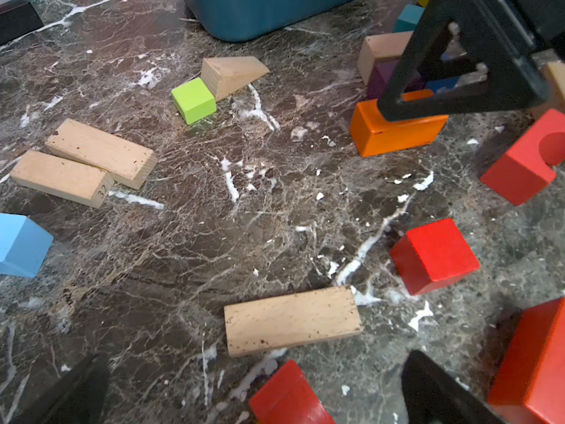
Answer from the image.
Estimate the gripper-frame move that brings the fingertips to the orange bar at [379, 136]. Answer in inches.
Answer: 4 inches to the right, then 1 inch up, then 6 inches forward.
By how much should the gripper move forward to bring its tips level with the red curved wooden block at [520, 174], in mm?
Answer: ~120 millimeters.
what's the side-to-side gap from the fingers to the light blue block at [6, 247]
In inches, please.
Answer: 6 inches to the left.
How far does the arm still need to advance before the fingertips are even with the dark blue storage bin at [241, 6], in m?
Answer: ~0.26 meters.
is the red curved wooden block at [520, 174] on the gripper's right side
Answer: Yes.
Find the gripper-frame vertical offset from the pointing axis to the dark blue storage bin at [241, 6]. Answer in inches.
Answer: 4 inches up.
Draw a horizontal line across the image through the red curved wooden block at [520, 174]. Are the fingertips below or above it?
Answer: The fingertips appear below the red curved wooden block at [520, 174] in the image.
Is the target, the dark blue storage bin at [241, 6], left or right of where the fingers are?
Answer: Left.
